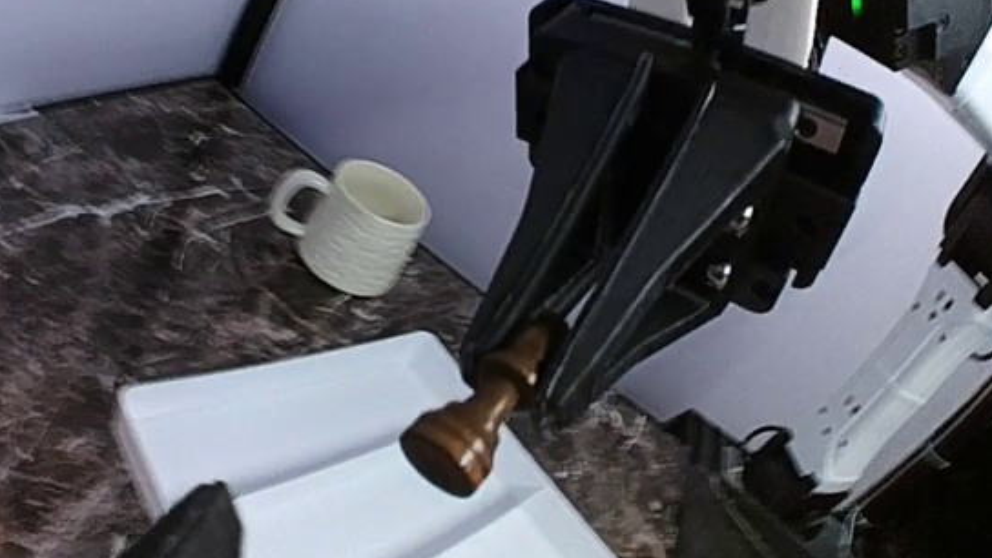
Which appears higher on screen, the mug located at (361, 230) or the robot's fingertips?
the mug located at (361, 230)
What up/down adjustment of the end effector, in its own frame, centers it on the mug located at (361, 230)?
down by 158mm
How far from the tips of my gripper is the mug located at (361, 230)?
436mm
